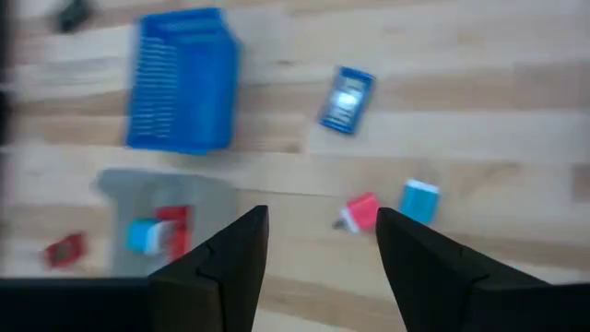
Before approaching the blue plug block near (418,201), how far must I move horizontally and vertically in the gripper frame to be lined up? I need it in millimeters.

Move 97 millimeters to the right and 63 millimeters down.

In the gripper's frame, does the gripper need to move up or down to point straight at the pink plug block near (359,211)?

For pointing at the pink plug block near (359,211), the required vertical shift in the gripper's own frame is down.

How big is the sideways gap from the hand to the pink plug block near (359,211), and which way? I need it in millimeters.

Around 49 millimeters to the right.

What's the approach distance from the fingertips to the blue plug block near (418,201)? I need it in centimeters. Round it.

14 centimeters more.

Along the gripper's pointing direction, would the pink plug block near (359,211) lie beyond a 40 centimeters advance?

no

